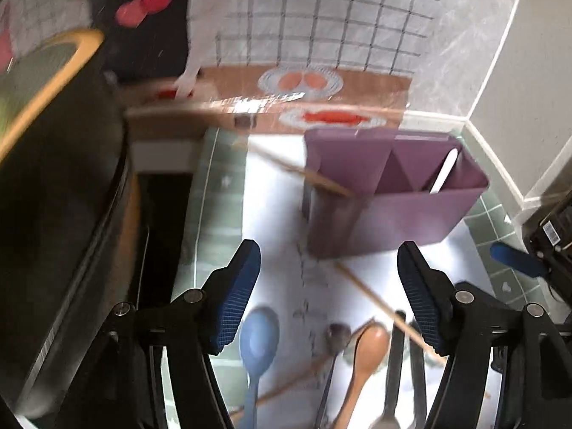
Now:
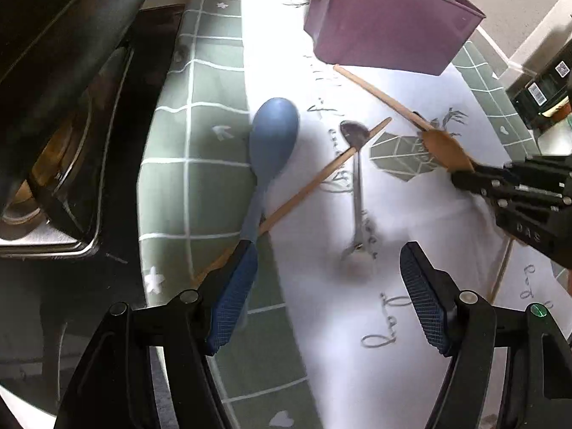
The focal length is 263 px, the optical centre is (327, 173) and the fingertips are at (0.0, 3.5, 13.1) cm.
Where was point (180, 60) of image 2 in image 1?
[186, 254]
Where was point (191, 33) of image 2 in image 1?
[196, 224]
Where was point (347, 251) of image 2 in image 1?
out of view
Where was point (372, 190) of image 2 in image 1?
[339, 388]
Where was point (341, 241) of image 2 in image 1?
[303, 427]
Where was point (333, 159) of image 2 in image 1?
[309, 363]
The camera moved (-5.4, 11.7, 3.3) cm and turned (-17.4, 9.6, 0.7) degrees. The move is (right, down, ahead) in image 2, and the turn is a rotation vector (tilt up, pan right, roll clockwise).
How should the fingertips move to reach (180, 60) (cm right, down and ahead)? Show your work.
Same point in image 1: (186, 254)
Lens distortion: too large to triangulate
Depth ≈ 18.4 cm
Right of the camera ≈ -12.6 cm
Down from the camera ≈ -9.7 cm
Offset = (right, down, depth) − fingertips = (-12.6, -9.7, 18.4) − (0.0, 3.5, 13.1) = (-12.6, -13.2, 5.3) cm
If I closed now, would that point be between the fingertips? no
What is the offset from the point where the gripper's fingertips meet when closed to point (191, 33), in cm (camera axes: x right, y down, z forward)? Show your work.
Same point in image 1: (196, 224)
Lens distortion: too large to triangulate
Depth ≈ 20.0 cm
Right of the camera ≈ -13.0 cm
Down from the camera ≈ -13.4 cm
Offset = (right, down, depth) − fingertips = (-13.0, -13.4, 20.0) − (0.0, 3.5, 13.1) = (-13.0, -16.9, 6.9) cm
If I closed now, would that point be between the fingertips? no
